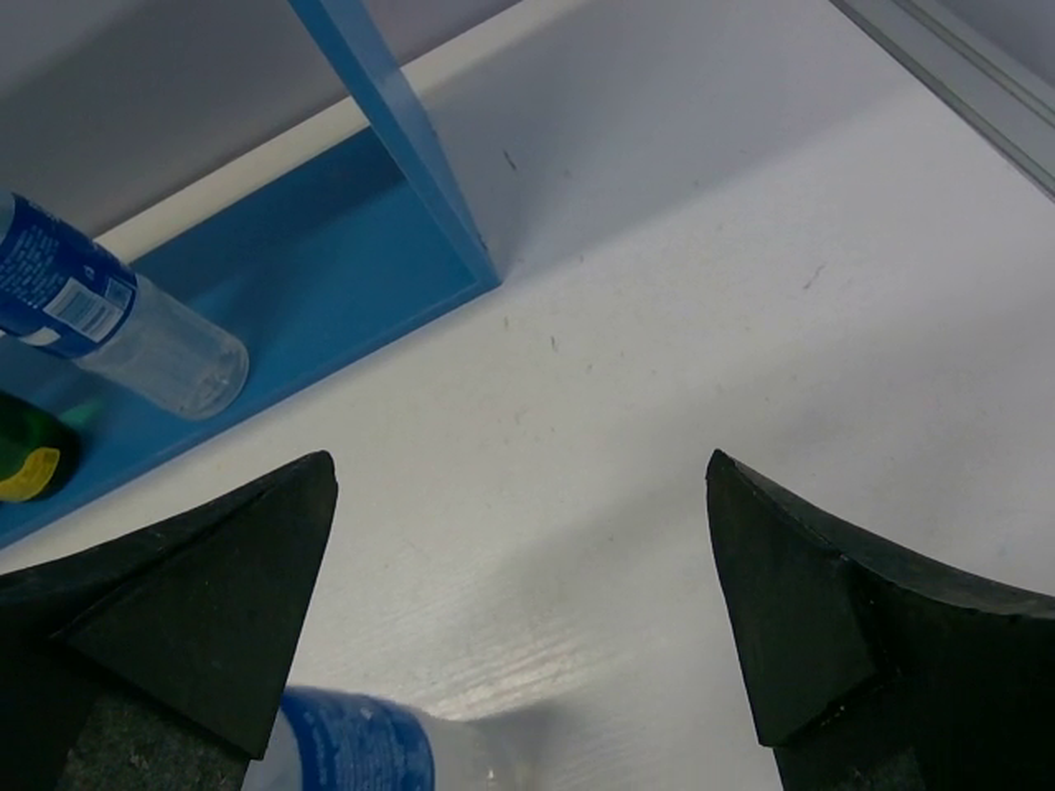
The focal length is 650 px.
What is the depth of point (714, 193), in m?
0.40
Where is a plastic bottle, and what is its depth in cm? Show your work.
Pixel: (71, 304)
Edge pixels: (75, 363), (131, 272)
Size in the image = sqrt((131 - 75)**2 + (363 - 272)**2) = 107 px
Real size ~ 5.8 cm
Distance = focal length * real size / size in the image = 650 * 5.8 / 107 = 35.2 cm
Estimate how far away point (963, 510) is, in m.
0.28
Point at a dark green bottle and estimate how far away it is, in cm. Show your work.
Pixel: (38, 445)
Edge pixels: (39, 409), (39, 498)
Size in the image = 498 - 409 = 89 px
Real size ~ 6.0 cm
Distance = focal length * real size / size in the image = 650 * 6.0 / 89 = 43.8 cm
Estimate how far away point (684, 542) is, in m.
0.32
